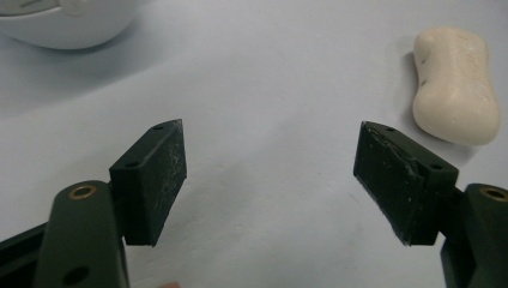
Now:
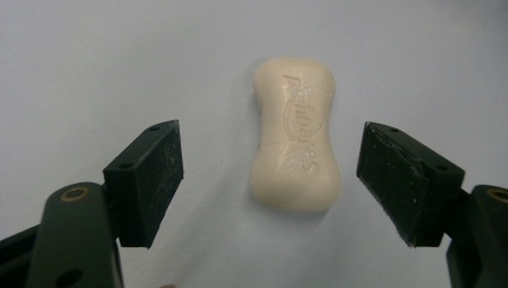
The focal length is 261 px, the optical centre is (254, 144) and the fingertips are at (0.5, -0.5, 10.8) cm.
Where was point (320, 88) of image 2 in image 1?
[483, 48]
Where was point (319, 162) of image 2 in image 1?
[489, 97]
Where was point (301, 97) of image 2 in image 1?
[470, 51]
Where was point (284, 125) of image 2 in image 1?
[458, 65]
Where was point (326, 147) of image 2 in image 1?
[491, 89]
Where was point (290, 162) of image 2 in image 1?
[466, 90]
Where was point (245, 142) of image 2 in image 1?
[398, 86]
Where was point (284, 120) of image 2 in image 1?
[458, 62]
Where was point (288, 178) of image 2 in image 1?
[465, 101]
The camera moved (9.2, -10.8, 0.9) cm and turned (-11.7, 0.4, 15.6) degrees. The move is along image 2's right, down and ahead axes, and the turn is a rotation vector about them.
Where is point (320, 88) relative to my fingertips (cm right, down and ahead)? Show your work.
Match in image 1: (483, 48)
Lens distortion: small
With the camera's turn undone = (483, 48) rotated by (11.7, -0.4, -15.6) degrees = (464, -86)
Shift in y = -86 - 88 = -174 px
Pixels from centre = -86 - 144 = -230 px
Depth = (focal length * move down - pixels from centre * move ahead) / shift = (261 * (-10.8) - (-230) * 0.9) / (-174) = (-2818.8 - (-207)) / (-174) = -2611.8 / (-174) = 15.0 cm
Right of the camera = (x - centre x) * depth / focal length = (320 - 254) * 15.0 / 261 = 3.8 cm
Down from the camera = (y - centre y) * depth / focal length = (88 - 144) * 15.0 / 261 = -3.2 cm
From the fingertips = (right, down, depth) - fingertips = (3.8, -3.2, 15.0) - (0.5, -0.5, 10.8) = (3.3, -2.7, 4.2) cm
Would the fingertips close on that exact spot? no
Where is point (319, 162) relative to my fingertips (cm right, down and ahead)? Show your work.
Match in image 1: (489, 97)
Lens distortion: small
With the camera's turn undone = (489, 97) rotated by (11.7, -0.4, -15.6) degrees = (476, -28)
Shift in y = -28 - 162 = -190 px
Pixels from centre = -28 - 144 = -172 px
Depth = (focal length * move down - pixels from centre * move ahead) / shift = (261 * (-10.8) - (-172) * 0.9) / (-190) = (-2818.8 - (-154.8)) / (-190) = -2664 / (-190) = 14.0 cm
Right of the camera = (x - centre x) * depth / focal length = (319 - 254) * 14.0 / 261 = 3.5 cm
Down from the camera = (y - centre y) * depth / focal length = (162 - 144) * 14.0 / 261 = 1.0 cm
From the fingertips = (right, down, depth) - fingertips = (3.5, 1.0, 14.0) - (0.5, -0.5, 10.8) = (3.0, 1.5, 3.2) cm
Would the fingertips close on that exact spot? no
